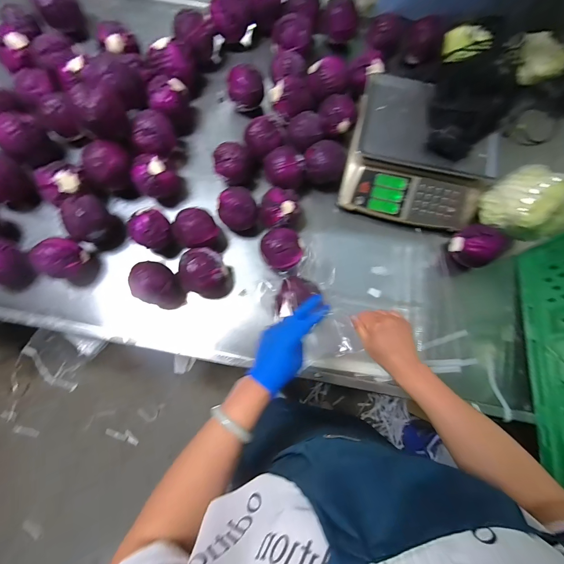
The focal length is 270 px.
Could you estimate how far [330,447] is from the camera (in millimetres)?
374

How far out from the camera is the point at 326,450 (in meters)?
0.37

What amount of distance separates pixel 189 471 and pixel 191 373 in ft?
2.87

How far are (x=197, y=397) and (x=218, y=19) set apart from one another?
125.5 centimetres

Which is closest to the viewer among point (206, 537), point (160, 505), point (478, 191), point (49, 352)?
point (206, 537)

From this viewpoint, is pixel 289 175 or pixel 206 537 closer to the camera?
pixel 206 537

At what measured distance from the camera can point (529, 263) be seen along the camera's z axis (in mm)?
559

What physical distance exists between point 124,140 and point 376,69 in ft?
2.00

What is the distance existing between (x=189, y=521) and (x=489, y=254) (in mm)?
658

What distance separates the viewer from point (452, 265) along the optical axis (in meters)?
0.62

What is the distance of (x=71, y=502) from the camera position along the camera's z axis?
1108 mm

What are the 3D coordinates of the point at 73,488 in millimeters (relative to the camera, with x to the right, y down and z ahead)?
(-844, 836, 1104)

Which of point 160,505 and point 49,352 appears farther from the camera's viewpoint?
point 49,352

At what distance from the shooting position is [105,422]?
3.708 feet

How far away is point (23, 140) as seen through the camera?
62.5 centimetres

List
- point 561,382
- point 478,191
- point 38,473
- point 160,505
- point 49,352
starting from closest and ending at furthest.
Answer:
point 160,505 < point 561,382 < point 478,191 < point 49,352 < point 38,473

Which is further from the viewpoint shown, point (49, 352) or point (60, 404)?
point (60, 404)

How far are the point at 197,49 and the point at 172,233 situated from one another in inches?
19.68

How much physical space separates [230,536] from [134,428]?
43.72 inches

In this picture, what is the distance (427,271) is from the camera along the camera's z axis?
62.6 cm

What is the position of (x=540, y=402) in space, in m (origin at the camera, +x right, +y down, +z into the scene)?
(0.485, 0.225, 0.511)

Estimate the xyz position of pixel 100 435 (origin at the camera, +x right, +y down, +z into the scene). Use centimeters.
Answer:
(-74.9, 63.4, 112.9)

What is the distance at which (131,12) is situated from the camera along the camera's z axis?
0.82 meters
